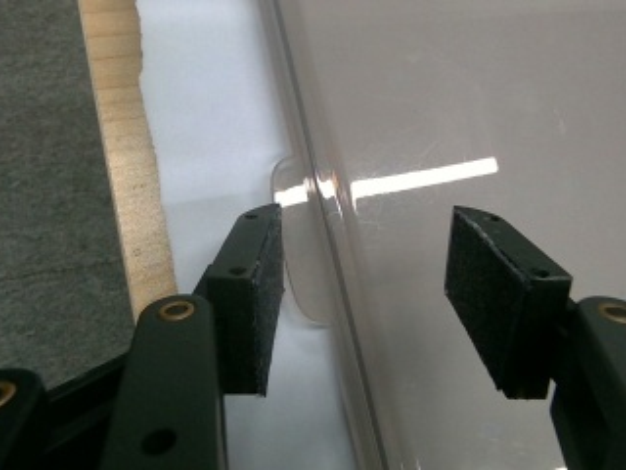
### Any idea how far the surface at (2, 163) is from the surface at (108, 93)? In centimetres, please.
75.5 cm.

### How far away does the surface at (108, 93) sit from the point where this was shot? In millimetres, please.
133 mm.

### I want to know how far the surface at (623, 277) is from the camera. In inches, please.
5.4 in.

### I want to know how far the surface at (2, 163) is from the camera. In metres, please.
0.727 m.

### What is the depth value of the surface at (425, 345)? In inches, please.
4.9 in.

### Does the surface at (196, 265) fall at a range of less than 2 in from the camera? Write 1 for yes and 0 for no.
0

